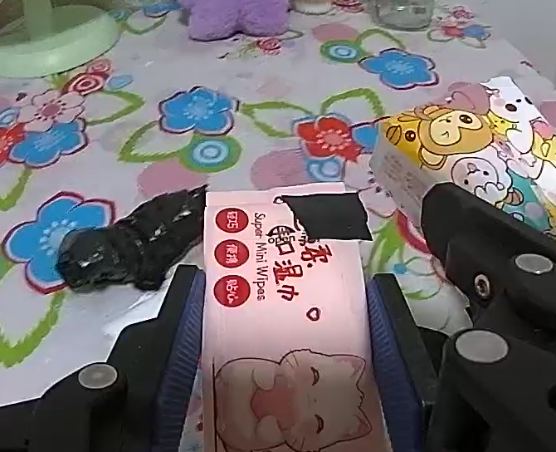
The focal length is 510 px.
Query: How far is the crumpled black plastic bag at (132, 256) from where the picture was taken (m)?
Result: 0.290m.
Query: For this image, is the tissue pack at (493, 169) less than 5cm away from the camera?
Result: No.
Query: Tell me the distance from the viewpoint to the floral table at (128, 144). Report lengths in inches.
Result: 16.2in.
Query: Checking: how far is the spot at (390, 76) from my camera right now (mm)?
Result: 497mm.
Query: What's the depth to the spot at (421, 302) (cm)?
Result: 30.0cm.
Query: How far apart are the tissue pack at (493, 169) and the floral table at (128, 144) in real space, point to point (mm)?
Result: 347mm.
